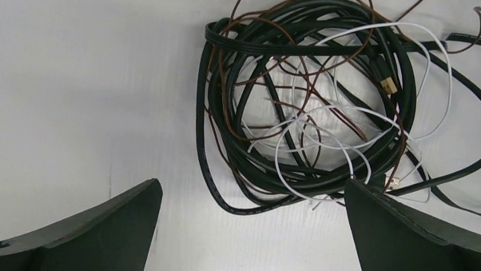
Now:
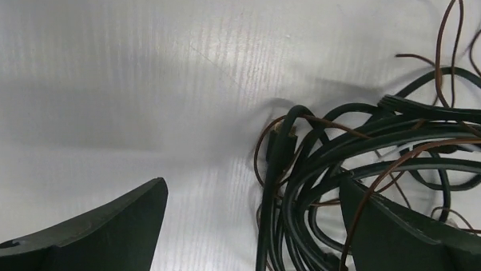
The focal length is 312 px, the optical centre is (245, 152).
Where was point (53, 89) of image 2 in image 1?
[259, 123]
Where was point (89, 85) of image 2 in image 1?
[277, 122]
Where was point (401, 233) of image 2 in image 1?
on the gripper
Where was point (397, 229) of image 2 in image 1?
on the gripper
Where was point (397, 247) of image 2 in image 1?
on the gripper
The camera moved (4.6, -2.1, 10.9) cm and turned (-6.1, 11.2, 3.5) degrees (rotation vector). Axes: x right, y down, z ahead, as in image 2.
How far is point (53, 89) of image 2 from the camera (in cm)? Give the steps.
Match in image 1: (259, 123)
Lens distortion: small
Without the rotation = (259, 123) rotated by (6.1, -11.2, -3.5) degrees = (194, 90)
Disparity in x = 194 - 53 = 141 px
Pixels from centre = 194 - 245 = -51 px
Depth = (focal length * move right - pixels from centre * move ahead) / disparity = (312 * 4.6 - (-51) * 10.9) / 141 = (1435.2 - (-555.9)) / 141 = 1991.1 / 141 = 14.1 cm
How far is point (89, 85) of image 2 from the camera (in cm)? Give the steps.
Match in image 1: (277, 122)
Lens distortion: small
Without the rotation = (277, 122) rotated by (6.1, -11.2, -3.5) degrees = (213, 88)
Disparity in x = 213 - 89 = 124 px
Pixels from centre = 213 - 245 = -32 px
Depth = (focal length * move right - pixels from centre * move ahead) / disparity = (312 * 4.6 - (-32) * 10.9) / 124 = (1435.2 - (-348.8)) / 124 = 1784 / 124 = 14.4 cm
